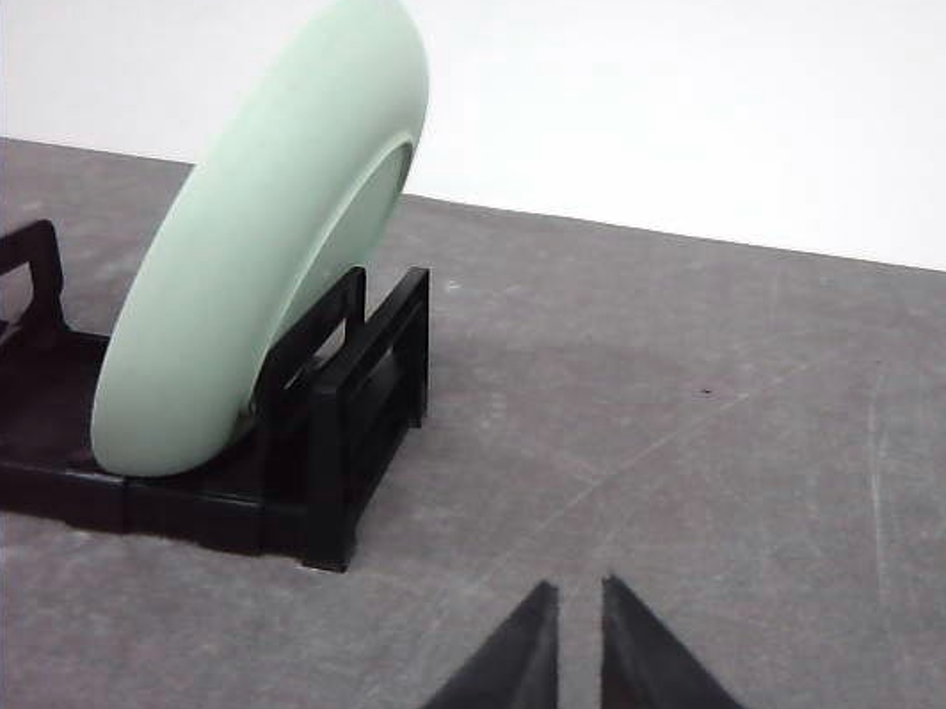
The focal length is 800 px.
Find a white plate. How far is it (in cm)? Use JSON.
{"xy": [285, 208], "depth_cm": 22.7}
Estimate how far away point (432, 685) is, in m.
0.263
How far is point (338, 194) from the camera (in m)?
0.244
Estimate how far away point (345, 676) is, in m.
0.261
